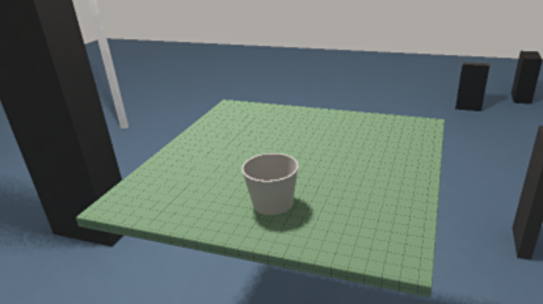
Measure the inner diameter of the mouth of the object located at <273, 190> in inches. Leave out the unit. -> 5.1
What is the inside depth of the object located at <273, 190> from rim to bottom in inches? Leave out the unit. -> 3.9
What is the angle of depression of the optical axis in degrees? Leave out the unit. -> 28
